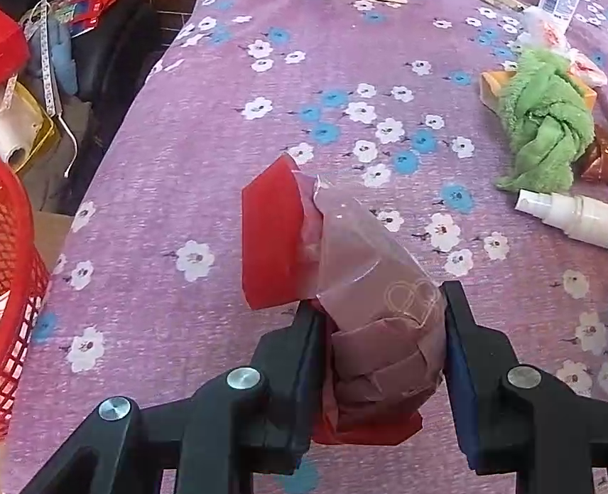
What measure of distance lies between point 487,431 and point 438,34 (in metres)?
0.423

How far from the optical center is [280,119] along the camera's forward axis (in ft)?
1.047

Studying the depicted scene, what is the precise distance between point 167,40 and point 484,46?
940 mm

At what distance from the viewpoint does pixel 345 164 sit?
293 mm

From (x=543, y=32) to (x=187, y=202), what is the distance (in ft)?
1.173

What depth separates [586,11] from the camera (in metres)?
0.465

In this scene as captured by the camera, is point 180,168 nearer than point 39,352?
No

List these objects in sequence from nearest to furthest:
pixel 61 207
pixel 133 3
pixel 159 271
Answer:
pixel 159 271
pixel 61 207
pixel 133 3

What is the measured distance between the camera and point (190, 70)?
345mm

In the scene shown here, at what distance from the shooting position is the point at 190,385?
0.688 feet

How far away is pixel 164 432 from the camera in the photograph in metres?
0.077

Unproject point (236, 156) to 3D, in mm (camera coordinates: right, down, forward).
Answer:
(-48, -62, 298)

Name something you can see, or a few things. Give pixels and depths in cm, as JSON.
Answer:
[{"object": "purple flowered table", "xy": [317, 78], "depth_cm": 34.6}]

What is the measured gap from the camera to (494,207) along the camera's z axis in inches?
10.68

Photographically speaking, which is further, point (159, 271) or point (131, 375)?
point (159, 271)

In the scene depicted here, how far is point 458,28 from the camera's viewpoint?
0.403 meters

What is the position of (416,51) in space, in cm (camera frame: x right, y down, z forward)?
(10.3, -18.5, 37.5)

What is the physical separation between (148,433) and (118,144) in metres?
0.274
